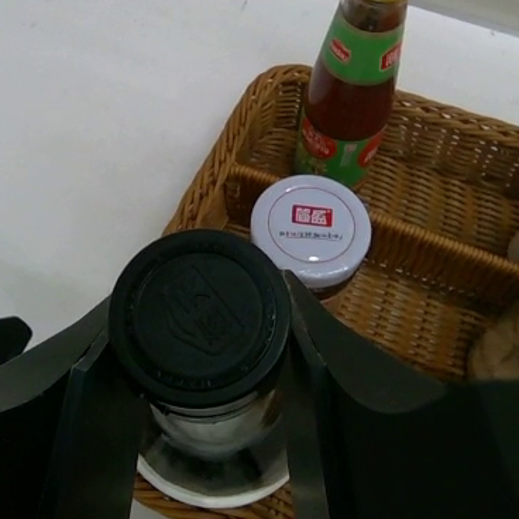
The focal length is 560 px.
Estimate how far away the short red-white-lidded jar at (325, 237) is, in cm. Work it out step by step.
Real size: about 6.2 cm
Edge pixels: (265, 191), (360, 264)
Apparent size = sqrt((360 - 265)^2 + (264 - 191)^2) = 120 px
Distance = focal length * real size / apparent size = 560 * 6.2 / 120 = 28.9 cm
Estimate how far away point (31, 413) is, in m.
0.061
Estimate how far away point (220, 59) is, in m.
0.487
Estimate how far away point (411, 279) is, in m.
0.364
